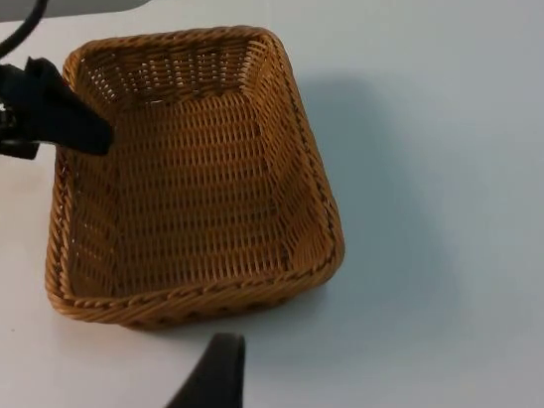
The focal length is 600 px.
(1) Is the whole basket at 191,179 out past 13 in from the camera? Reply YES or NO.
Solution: YES
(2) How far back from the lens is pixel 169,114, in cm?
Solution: 59.0 cm
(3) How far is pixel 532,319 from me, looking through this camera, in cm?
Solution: 43.7 cm
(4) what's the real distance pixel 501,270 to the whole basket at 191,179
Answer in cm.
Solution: 26.5 cm
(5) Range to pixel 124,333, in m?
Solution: 0.438 m
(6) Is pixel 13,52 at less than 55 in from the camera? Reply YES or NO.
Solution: YES
